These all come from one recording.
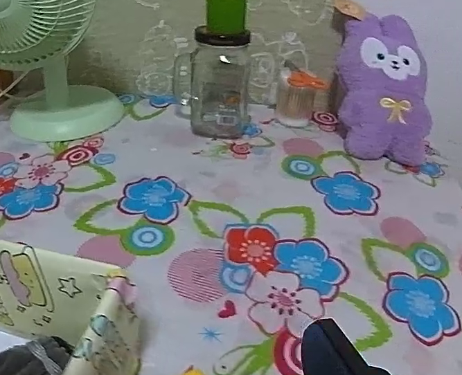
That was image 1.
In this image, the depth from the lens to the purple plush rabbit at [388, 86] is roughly 21.0 inches.
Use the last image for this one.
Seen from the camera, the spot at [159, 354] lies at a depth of 11.2 inches.
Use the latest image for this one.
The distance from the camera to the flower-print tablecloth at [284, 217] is 17.1 inches.
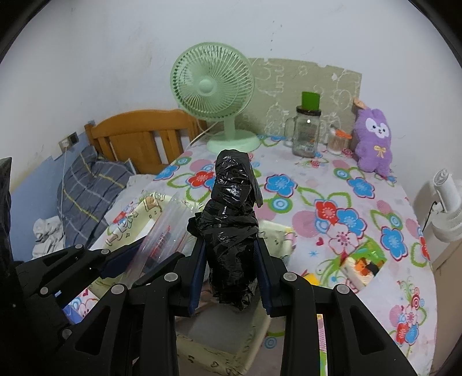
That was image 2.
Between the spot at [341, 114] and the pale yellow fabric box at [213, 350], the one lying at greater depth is the spot at [341, 114].
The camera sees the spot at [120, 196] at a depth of 27.7 inches.
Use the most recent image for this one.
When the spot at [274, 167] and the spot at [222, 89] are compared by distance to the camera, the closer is the spot at [222, 89].
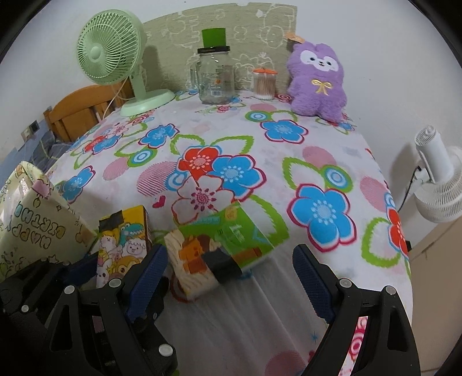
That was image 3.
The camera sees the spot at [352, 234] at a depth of 5.8 inches.
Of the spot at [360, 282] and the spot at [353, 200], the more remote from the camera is the spot at [353, 200].
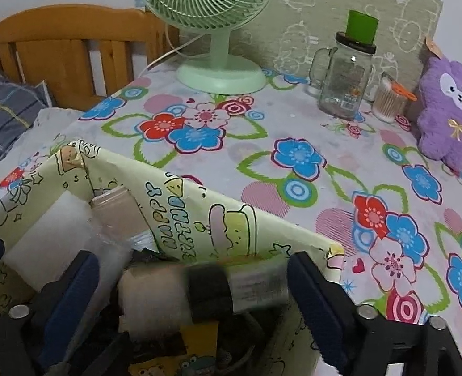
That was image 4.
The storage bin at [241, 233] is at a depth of 6.2 inches.
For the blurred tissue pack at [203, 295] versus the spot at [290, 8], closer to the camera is the blurred tissue pack at [203, 295].
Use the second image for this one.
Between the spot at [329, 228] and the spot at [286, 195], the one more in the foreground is the spot at [329, 228].
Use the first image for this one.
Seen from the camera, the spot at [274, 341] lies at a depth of 12.0 inches.
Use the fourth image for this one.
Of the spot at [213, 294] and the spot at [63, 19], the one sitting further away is the spot at [63, 19].
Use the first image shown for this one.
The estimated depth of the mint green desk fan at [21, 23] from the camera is 16.2 inches.
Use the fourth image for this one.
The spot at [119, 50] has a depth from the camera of 24.0 inches.
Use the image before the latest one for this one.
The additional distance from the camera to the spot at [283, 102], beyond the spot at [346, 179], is 7.0 inches.
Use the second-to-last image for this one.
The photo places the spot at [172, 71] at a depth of 17.5 inches.
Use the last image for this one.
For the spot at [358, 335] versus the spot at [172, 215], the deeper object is the spot at [172, 215].
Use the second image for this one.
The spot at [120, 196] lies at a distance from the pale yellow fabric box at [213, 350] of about 30.6 inches.
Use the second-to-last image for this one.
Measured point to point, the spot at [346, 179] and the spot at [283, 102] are 10.9 inches apart.
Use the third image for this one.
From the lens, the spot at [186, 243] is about 5.1 inches away.
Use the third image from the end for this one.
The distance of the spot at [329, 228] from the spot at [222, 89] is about 14.6 inches.
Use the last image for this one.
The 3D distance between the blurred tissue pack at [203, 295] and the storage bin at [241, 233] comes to 1.9 inches.
